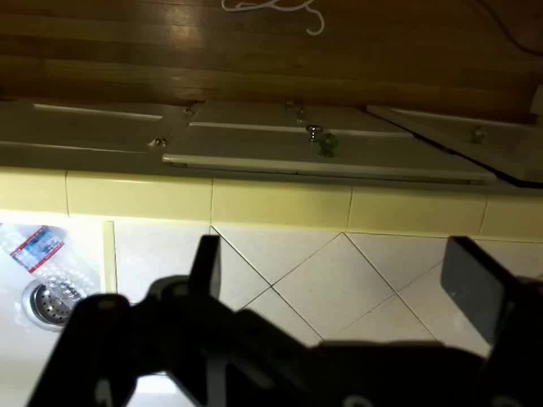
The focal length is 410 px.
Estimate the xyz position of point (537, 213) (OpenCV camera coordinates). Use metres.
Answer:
(0.288, 0.011, 0.464)

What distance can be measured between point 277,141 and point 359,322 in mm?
254

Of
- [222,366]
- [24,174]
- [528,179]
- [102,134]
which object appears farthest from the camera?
[102,134]

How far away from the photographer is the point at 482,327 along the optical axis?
13.6cm

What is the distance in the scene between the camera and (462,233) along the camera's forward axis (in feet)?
1.539

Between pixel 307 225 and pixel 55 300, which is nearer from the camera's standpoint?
pixel 307 225

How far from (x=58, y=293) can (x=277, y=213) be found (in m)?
0.440

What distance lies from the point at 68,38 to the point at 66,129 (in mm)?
534

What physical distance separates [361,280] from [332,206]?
111 mm

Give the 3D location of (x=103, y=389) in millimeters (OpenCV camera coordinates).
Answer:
(-33, 37, 81)

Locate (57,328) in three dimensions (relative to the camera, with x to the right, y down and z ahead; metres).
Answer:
(-0.366, 0.215, 0.694)

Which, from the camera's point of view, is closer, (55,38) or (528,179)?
(528,179)

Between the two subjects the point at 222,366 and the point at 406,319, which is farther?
the point at 406,319

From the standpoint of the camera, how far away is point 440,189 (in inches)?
18.15

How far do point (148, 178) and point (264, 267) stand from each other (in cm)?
16.8

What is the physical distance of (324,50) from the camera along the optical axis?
39.16 inches

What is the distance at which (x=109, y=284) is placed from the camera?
0.490 metres

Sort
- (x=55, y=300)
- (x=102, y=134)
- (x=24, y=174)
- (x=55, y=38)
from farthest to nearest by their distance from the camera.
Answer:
1. (x=55, y=38)
2. (x=55, y=300)
3. (x=102, y=134)
4. (x=24, y=174)

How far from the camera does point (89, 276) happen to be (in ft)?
2.148

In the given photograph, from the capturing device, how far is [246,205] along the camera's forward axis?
447 mm

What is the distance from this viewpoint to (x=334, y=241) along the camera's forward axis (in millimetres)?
485

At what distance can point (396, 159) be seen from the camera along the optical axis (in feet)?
1.680

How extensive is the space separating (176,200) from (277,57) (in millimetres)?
662
